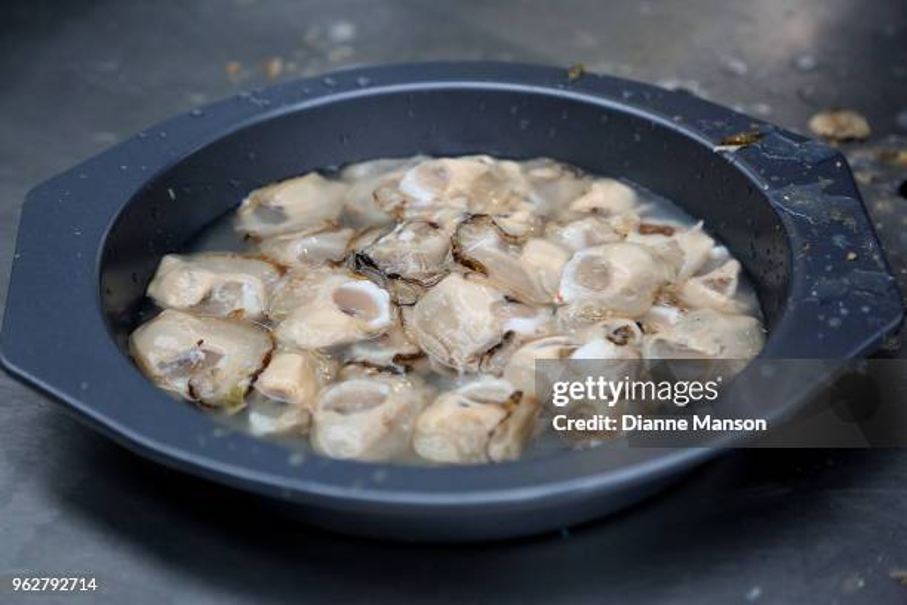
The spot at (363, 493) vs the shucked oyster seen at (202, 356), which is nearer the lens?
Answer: the spot at (363, 493)
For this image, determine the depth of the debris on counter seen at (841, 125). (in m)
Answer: 0.642 m
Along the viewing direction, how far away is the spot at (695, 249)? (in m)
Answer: 0.535 m
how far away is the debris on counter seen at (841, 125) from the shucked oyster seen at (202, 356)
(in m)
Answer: 0.300 m
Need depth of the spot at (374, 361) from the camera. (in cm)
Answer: 49.2 cm
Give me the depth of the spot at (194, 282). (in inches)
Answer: 20.5 in
